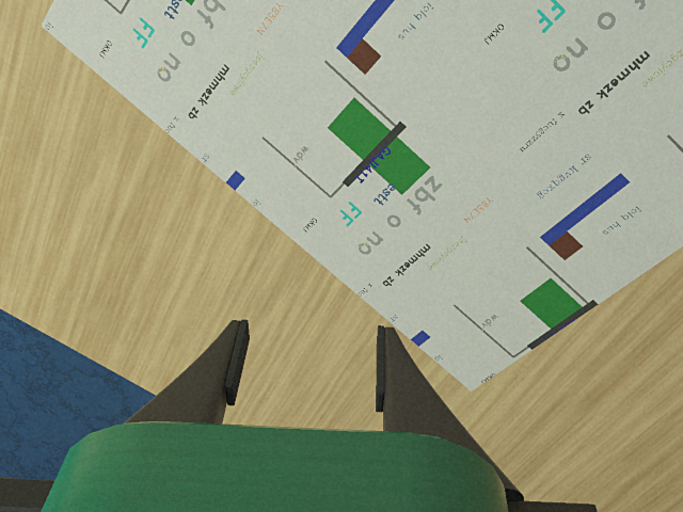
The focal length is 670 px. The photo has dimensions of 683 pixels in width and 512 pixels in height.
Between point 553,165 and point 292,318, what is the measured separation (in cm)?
16.8

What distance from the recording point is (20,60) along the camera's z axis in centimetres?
34.6

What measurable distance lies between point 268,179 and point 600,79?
6.49 inches

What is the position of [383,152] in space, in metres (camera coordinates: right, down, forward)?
(0.020, -0.050, 0.321)

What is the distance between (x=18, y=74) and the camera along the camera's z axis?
0.35m

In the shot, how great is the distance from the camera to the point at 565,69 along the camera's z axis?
0.928 ft

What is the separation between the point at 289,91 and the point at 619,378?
0.23 meters

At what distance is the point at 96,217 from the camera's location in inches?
15.11

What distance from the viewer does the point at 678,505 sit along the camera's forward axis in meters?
0.38

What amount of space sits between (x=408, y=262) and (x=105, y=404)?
1.30 meters

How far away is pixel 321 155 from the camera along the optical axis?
0.33 meters

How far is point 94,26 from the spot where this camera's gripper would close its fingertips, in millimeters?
247

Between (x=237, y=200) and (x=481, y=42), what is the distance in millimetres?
149

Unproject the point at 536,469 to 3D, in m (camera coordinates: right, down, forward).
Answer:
(0.117, 0.128, 0.397)

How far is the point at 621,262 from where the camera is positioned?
31.9 centimetres

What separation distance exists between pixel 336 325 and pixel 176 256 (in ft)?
0.33

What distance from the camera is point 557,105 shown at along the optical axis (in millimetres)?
291

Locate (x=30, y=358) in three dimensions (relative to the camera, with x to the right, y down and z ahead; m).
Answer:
(-0.672, 0.223, 1.462)

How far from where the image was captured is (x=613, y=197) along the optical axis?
12.00 inches
